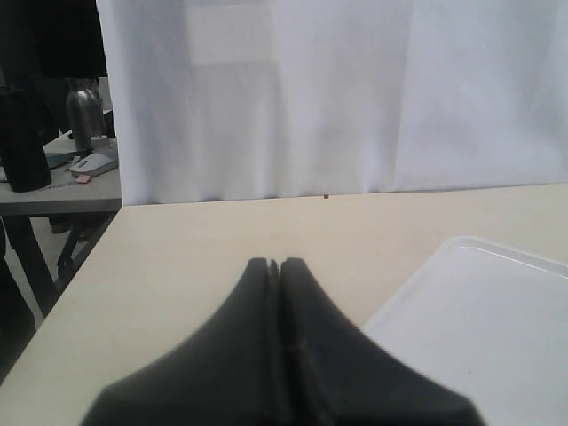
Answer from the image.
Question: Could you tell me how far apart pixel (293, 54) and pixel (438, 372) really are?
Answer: ~43.2 centimetres

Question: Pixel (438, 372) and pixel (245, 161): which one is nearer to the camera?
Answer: Pixel (438, 372) is nearer.

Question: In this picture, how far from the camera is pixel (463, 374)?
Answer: I'd estimate 36.3 centimetres.

